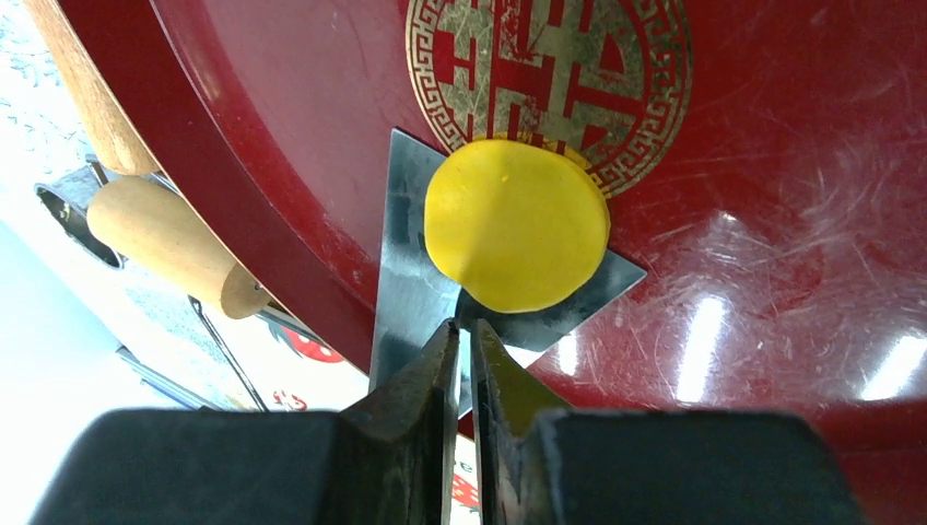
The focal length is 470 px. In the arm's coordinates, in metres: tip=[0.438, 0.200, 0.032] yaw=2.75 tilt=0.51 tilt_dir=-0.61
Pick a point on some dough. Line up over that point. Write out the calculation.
Dough: pixel (516, 210)
Where the gripper would land: (475, 311)
Error right in the image ≈ 0.009 m
Error up in the image ≈ 0.042 m
Image right, in the arm's axes = (cos(yaw), sin(yaw)) = (cos(2.75), sin(2.75)) = (-0.924, 0.382)
Image up, in the arm's axes = (-sin(yaw), cos(yaw)) = (-0.382, -0.924)
Move = error right × image right + error up × image up = 0.009 × (-0.924, 0.382) + 0.042 × (-0.382, -0.924) = (-0.024, -0.035) m
Goal = tip + move = (0.438, 0.200) + (-0.024, -0.035) = (0.414, 0.165) m
Distance to move = √((-0.024)² + (-0.035)²) = 0.042 m
Already lined up (within 0.02 m)? 0.042 ≥ 0.02, so no
